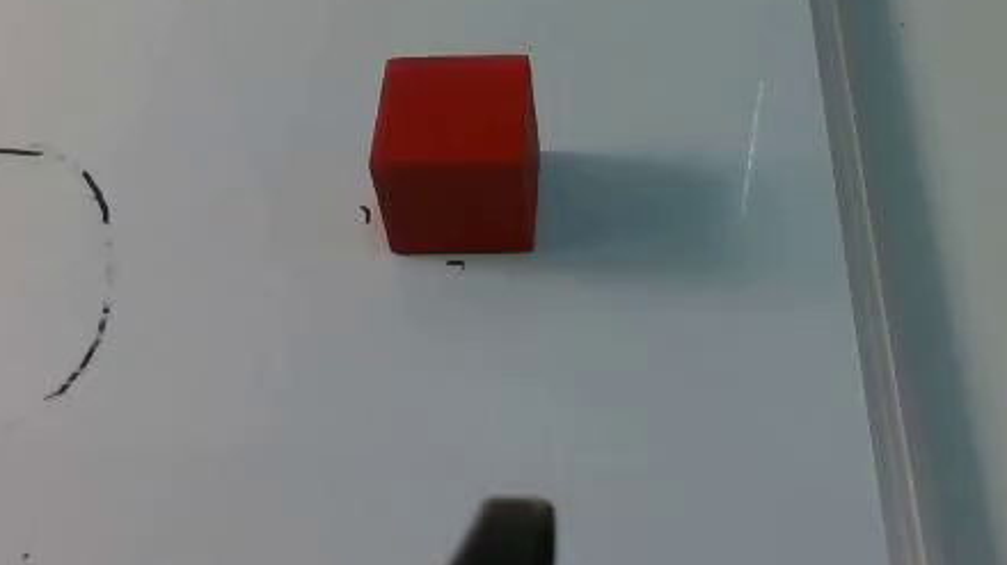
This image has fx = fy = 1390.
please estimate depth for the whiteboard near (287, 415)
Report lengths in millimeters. 448 mm
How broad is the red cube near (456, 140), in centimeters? 5.3 cm
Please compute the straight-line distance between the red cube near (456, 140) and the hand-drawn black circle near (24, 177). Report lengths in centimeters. 18.3 cm
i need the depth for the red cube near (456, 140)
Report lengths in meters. 0.448 m
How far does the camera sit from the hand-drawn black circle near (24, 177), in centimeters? 52.2 cm
